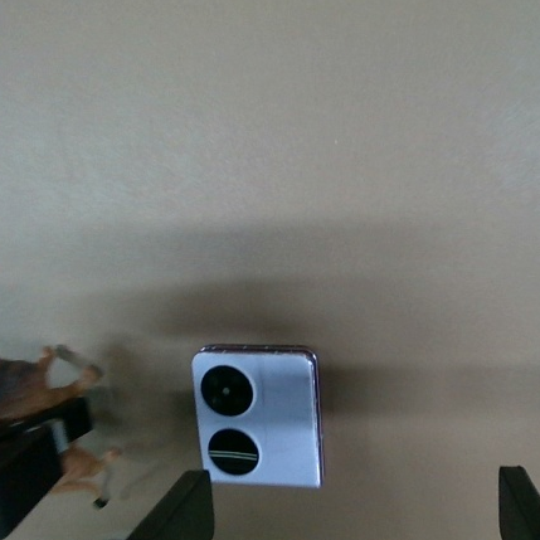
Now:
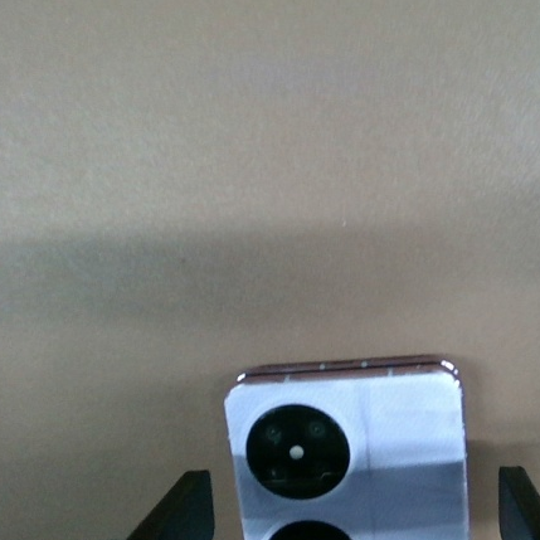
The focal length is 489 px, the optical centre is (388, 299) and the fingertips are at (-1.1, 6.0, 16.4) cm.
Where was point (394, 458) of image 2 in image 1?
[276, 399]
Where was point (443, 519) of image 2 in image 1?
[303, 434]
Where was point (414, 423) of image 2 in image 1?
[286, 381]
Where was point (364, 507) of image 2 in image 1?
[261, 424]
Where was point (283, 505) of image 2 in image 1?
[219, 419]
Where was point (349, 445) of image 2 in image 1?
[253, 389]
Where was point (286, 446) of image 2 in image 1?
[221, 387]
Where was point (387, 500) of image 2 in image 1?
[272, 421]
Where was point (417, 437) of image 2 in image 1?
[288, 388]
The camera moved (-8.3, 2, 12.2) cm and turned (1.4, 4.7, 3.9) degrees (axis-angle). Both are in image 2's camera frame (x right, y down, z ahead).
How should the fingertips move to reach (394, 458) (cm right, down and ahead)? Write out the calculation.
Match in image 1: (276, 399)
Lens distortion: small
Without the rotation = (276, 399) rotated by (-1.4, -4.7, -3.9) degrees = (240, 423)
Disparity in x = 240 - 394 = -154 px
Pixels from centre = 240 - 388 = -148 px
Depth = (focal length * move right - pixels from centre * move ahead) / disparity = (489 * (-8.3) - (-148) * 12.2) / (-154) = (-4058.7 - (-1805.6)) / (-154) = -2253.1 / (-154) = 14.6 cm
Right of the camera = (x - centre x) * depth / focal length = (394 - 388) * 14.6 / 489 = 0.2 cm
Down from the camera = (y - centre y) * depth / focal length = (458 - 299) * 14.6 / 489 = 4.7 cm
From the fingertips = (right, down, depth) - fingertips = (0.2, 4.7, 14.6) - (-1.1, 6.0, 16.4) = (1.3, -1.3, -1.8) cm
Between the fingers? maybe
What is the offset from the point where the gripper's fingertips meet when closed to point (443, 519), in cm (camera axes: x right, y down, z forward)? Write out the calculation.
Match in image 1: (303, 434)
Lens distortion: small
Without the rotation = (303, 434) rotated by (-1.4, -4.7, -3.9) degrees = (270, 456)
Disparity in x = 270 - 443 = -173 px
Pixels from centre = 270 - 388 = -118 px
Depth = (focal length * move right - pixels from centre * move ahead) / disparity = (489 * (-8.3) - (-118) * 12.2) / (-173) = (-4058.7 - (-1439.6)) / (-173) = -2619.1 / (-173) = 15.1 cm
Right of the camera = (x - centre x) * depth / focal length = (443 - 388) * 15.1 / 489 = 1.7 cm
Down from the camera = (y - centre y) * depth / focal length = (519 - 299) * 15.1 / 489 = 6.8 cm
From the fingertips = (right, down, depth) - fingertips = (1.7, 6.8, 15.1) - (-1.1, 6.0, 16.4) = (2.8, 0.8, -1.3) cm
Between the fingers? maybe
